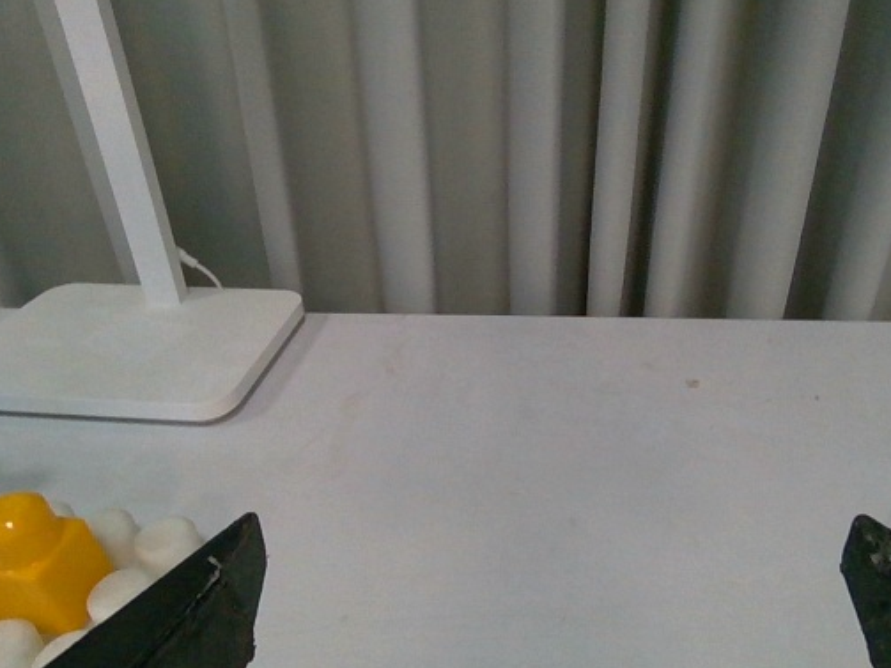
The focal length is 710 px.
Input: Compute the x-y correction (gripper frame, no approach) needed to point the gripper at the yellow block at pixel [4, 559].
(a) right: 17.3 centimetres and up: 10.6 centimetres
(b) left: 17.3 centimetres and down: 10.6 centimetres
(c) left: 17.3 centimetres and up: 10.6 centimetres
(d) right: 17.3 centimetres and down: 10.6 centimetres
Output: (b)
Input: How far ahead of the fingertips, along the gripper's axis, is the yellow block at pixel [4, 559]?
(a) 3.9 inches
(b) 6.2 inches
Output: (a)
